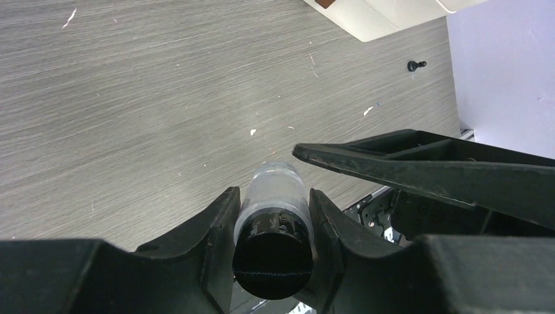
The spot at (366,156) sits 12.5 cm from the camera.
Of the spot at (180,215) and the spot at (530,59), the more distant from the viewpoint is the spot at (530,59).
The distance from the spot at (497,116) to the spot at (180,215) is 70.5 cm.
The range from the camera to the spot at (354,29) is 46.4 cm.
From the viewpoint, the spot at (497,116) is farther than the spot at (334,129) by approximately 15.6 cm.
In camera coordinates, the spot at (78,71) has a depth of 30.0 cm.
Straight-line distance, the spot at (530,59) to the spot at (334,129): 43.3 cm.
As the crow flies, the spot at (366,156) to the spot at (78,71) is 32.2 cm.
